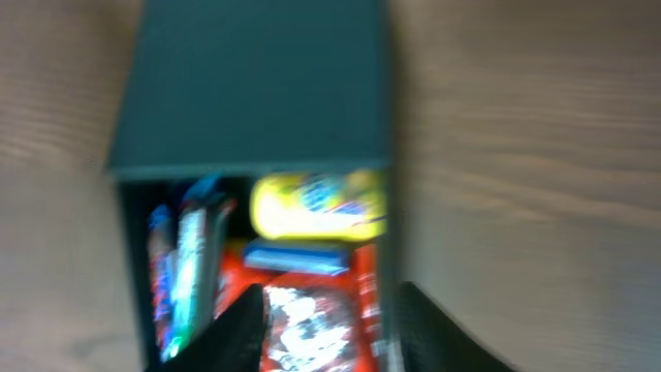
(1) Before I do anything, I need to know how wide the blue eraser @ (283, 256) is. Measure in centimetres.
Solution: 2.2cm
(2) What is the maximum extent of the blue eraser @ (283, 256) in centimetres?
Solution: 8.1cm
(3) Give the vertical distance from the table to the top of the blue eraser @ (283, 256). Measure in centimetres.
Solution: 6.3cm
